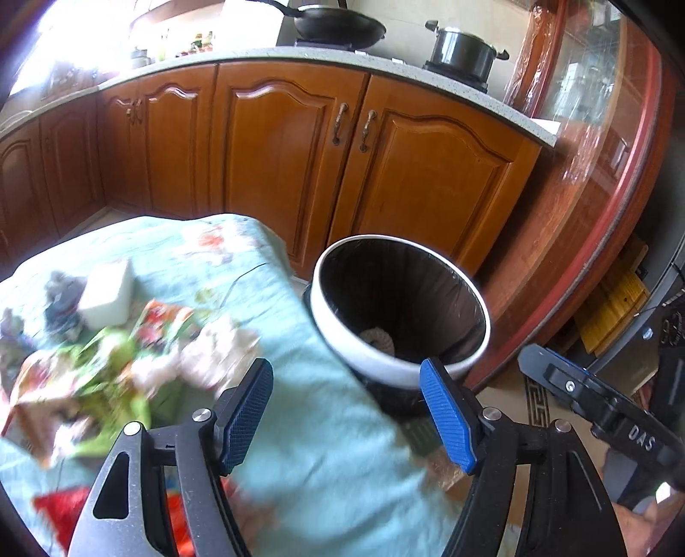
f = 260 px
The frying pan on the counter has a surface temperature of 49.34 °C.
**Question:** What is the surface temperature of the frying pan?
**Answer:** 49.34 °C

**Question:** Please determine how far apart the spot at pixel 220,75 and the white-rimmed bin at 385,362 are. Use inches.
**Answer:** 34.3

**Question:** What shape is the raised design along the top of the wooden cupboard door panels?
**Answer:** A curved arch

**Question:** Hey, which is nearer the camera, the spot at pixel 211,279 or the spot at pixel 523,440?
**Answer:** spot at pixel 523,440

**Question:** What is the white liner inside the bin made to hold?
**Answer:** The liner is black, not white.

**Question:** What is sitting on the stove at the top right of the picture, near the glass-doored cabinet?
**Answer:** A metal pot

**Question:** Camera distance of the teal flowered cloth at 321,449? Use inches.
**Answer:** 6.5

